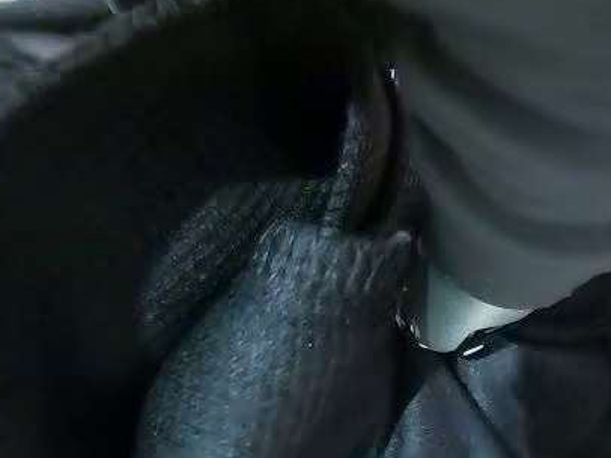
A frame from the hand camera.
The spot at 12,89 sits 72 mm from the camera.
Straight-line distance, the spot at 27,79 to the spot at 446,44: 61 mm.
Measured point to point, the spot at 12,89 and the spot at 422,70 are 61 mm apart.
